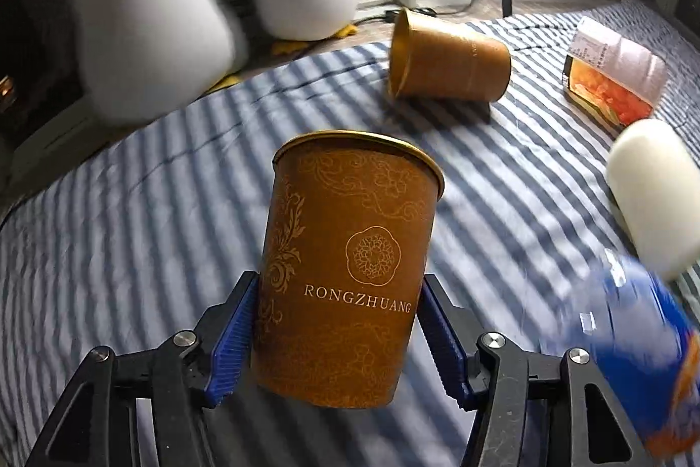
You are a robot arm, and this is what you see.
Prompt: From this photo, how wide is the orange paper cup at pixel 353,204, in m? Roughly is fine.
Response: Close to 0.05 m.

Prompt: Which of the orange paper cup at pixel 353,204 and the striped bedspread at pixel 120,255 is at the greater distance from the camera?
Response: The striped bedspread, I'd say.

